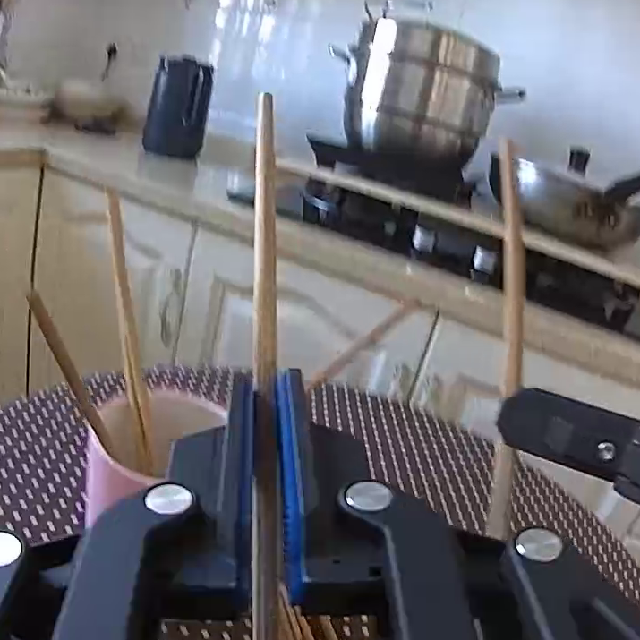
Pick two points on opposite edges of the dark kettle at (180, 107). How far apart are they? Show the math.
Physical span ≈ 13.7 cm
Opposite edges: (148, 102), (207, 111)
Span in pixels = √((207 - 148)² + (111 - 102)²) = 60 px
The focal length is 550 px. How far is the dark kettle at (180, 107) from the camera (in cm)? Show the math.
Distance from the camera = focal length × physical span / span in pixels = 550 × 13.7 / 60 = 125.6 cm
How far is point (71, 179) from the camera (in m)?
1.019
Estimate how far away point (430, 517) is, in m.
0.073
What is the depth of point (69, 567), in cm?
7.1
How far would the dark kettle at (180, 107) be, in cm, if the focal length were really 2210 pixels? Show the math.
Distance from the camera = focal length × physical span / span in pixels = 2210 × 13.7 / 60 = 504.6 cm
